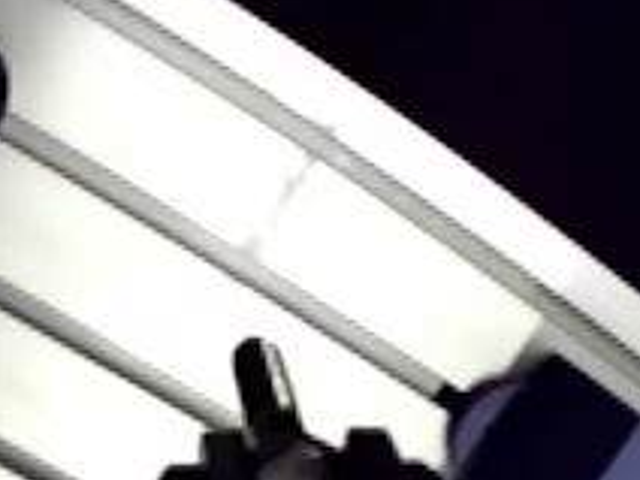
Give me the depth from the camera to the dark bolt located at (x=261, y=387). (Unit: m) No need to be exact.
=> about 0.20 meters
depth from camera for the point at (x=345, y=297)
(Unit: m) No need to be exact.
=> about 0.41 meters
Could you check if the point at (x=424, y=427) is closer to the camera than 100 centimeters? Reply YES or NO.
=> YES
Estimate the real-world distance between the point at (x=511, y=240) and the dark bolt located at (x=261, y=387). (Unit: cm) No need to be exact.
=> about 23 centimeters
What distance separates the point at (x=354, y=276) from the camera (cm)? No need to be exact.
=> about 41 centimeters
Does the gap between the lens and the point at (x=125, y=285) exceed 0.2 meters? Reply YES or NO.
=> YES
